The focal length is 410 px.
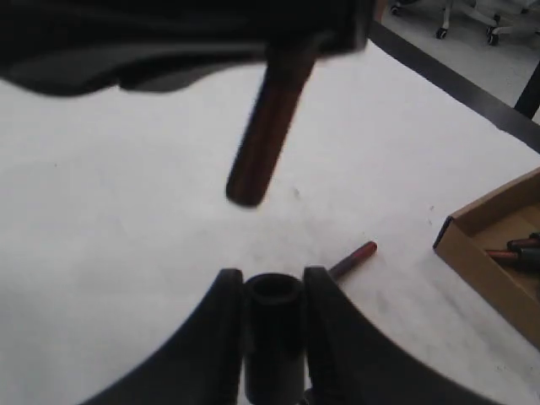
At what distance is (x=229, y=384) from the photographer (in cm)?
8.8

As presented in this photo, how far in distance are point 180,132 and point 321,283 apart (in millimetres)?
377

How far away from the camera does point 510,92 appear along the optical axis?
84.55 inches

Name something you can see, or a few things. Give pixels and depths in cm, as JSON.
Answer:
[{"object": "box", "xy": [484, 270], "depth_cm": 31.9}, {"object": "black sleeve", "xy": [275, 333], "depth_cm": 10.6}, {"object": "loose bolt", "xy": [354, 257], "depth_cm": 33.8}]

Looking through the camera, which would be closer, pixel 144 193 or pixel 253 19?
pixel 253 19

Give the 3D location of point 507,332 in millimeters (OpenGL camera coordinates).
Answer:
(177, -110, -310)

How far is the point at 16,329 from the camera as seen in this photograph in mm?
281

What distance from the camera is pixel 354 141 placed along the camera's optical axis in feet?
1.534

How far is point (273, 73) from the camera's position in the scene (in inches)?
3.16

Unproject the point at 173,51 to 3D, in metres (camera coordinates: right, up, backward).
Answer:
(-0.019, 0.026, -0.082)

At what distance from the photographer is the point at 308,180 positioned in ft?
1.359

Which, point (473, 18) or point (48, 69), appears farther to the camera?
point (473, 18)

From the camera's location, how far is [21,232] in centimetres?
33.9

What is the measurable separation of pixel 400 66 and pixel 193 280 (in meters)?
0.458

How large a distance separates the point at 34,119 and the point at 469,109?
1.708 ft

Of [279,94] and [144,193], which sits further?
[144,193]

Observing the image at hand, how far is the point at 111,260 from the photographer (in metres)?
0.326
